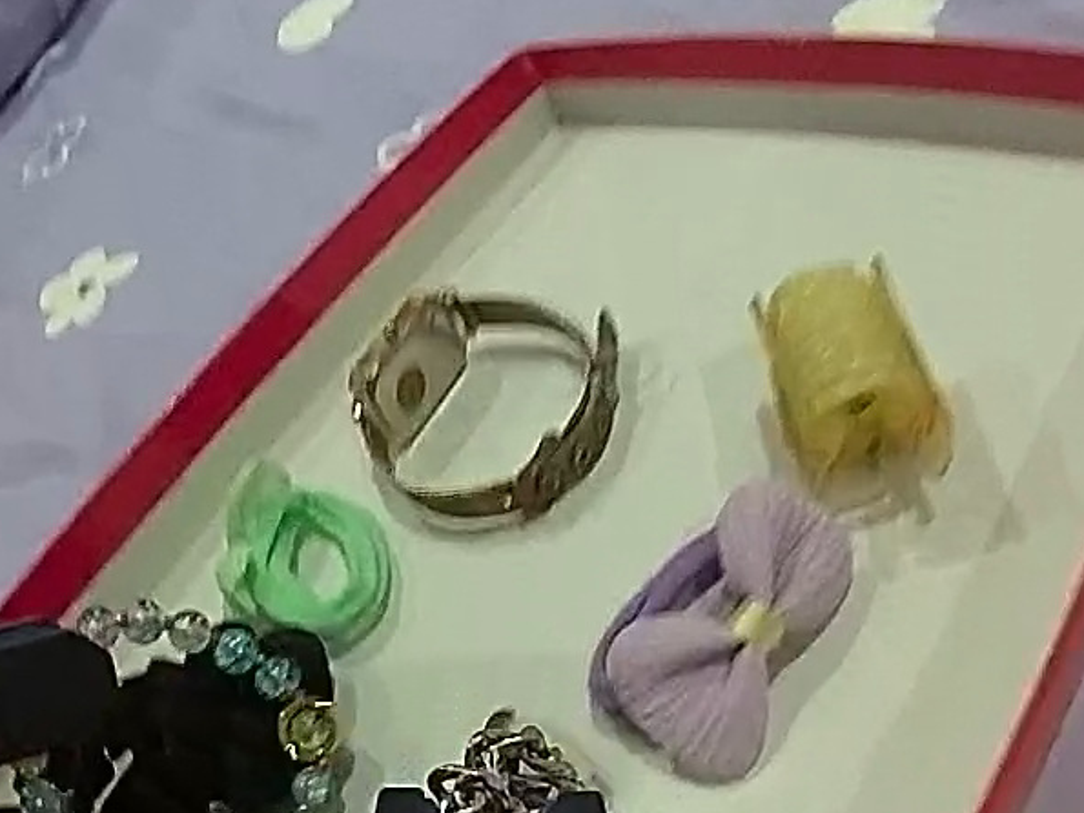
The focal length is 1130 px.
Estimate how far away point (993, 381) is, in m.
0.201
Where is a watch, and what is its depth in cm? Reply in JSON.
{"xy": [492, 411], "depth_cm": 26.0}
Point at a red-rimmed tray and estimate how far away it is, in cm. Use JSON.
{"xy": [893, 64], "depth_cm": 24.6}
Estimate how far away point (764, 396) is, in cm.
22.6
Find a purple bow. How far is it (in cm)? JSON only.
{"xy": [729, 648], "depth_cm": 17.7}
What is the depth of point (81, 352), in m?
0.363
